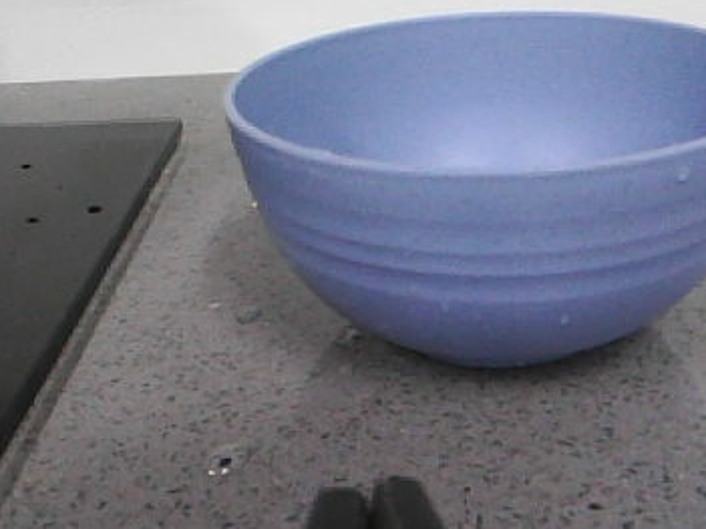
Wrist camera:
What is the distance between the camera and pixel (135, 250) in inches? 14.2 inches
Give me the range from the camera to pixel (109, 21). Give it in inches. 22.4 inches
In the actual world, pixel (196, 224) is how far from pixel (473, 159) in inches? 4.4 inches
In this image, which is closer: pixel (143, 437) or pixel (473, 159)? pixel (143, 437)
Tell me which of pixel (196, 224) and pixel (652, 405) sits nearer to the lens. pixel (652, 405)
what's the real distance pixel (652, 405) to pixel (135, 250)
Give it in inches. 7.7 inches
